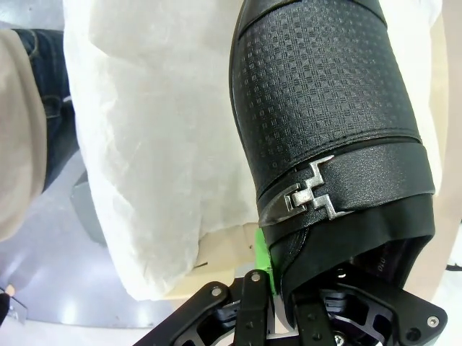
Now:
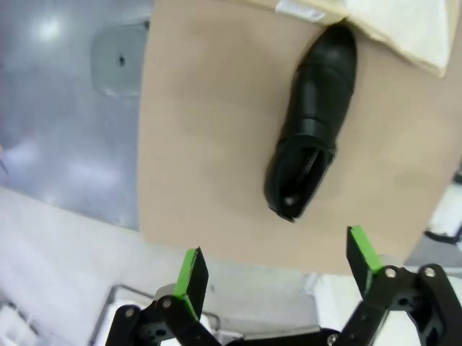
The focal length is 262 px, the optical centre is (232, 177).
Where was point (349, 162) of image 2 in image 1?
hidden
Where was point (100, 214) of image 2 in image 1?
[131, 323]
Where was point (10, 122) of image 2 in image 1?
[12, 262]
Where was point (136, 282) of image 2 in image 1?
out of view
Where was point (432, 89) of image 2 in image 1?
hidden
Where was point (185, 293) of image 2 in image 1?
on the gripper
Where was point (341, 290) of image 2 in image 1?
hidden
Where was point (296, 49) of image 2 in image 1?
hidden
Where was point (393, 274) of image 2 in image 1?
on the gripper
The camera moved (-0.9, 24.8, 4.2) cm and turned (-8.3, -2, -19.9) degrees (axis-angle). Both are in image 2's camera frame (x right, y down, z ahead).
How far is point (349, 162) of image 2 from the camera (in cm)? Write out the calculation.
In image 1: hidden, so can't triangulate
Estimated depth ≈ 40.3 cm
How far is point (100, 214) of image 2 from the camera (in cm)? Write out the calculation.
In image 1: (131, 323)
Lens distortion: too large to triangulate
Estimated depth ≈ 166.0 cm
